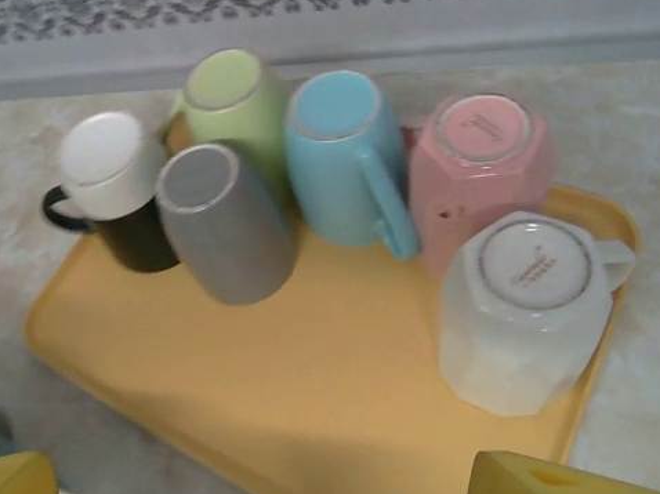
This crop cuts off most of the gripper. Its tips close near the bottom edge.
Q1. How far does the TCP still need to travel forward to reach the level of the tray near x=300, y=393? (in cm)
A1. 21.7 cm

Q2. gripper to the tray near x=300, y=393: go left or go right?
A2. Right

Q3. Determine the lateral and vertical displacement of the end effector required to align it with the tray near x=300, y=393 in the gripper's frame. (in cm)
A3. Right by 2.7 cm and down by 15.3 cm

